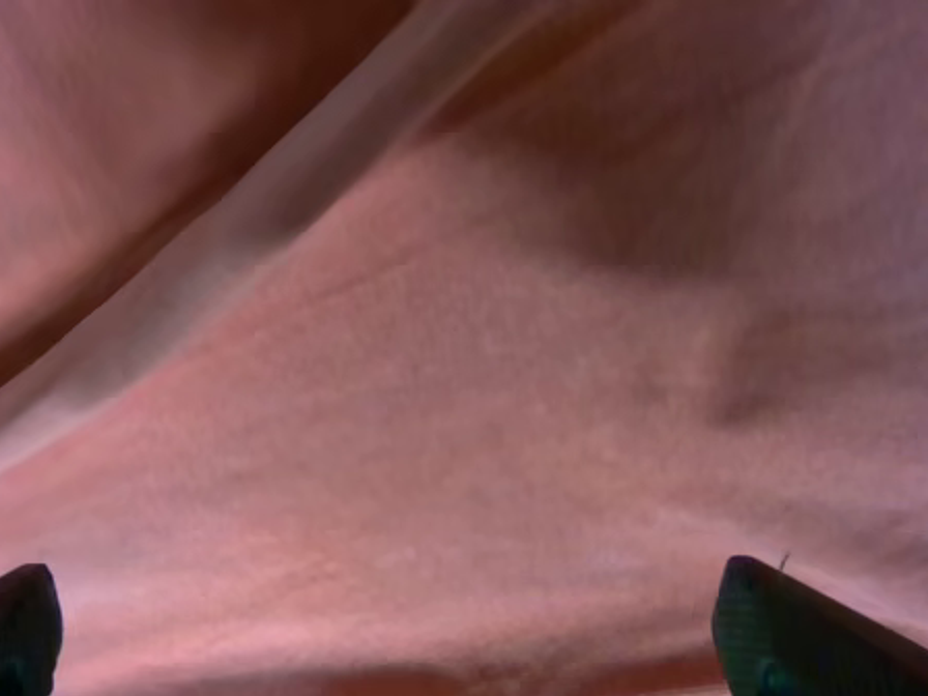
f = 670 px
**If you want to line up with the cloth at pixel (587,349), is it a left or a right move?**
right

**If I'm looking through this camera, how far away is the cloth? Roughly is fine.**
approximately 5 inches

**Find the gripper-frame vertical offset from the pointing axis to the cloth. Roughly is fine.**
up: 1 inch

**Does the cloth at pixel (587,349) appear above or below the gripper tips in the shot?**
above

